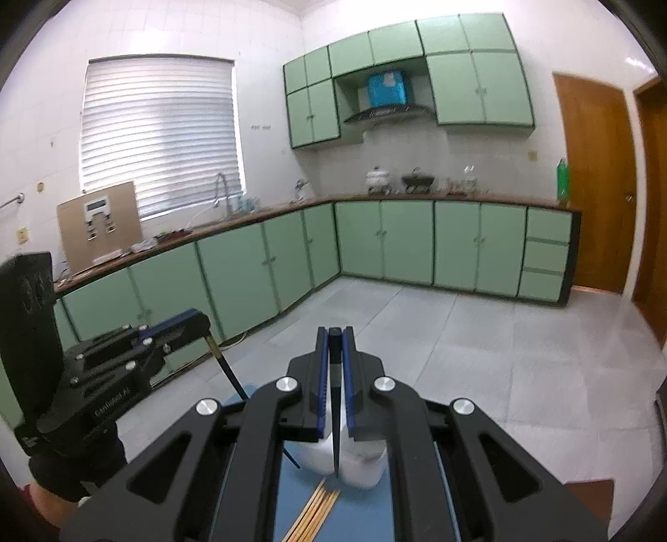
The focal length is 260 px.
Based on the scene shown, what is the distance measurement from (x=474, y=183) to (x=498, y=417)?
1.56 meters

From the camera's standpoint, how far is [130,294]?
1008mm

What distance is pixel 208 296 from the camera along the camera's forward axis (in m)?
1.41

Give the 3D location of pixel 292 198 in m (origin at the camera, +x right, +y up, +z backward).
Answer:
(-0.439, 0.782, -2.572)

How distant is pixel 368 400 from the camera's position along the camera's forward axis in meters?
0.07

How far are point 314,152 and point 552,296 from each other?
2802 mm

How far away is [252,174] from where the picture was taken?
2.14 meters

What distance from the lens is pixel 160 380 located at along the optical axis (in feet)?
3.87

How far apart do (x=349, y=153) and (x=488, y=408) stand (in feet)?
8.55

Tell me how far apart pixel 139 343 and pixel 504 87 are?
2.17m

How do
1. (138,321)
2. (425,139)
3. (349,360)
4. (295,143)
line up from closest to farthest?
(349,360) → (138,321) → (425,139) → (295,143)

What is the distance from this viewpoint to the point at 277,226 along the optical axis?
69.33 inches

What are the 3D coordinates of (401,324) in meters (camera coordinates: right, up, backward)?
(0.441, -0.340, -1.638)

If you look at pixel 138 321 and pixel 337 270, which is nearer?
pixel 138 321

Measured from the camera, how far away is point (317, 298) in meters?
2.16

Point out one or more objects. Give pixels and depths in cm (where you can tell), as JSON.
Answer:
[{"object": "blue mat", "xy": [362, 513]}, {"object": "holder", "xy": [360, 469], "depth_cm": 26.6}]

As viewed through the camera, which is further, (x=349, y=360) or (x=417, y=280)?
(x=417, y=280)

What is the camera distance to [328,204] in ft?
7.42
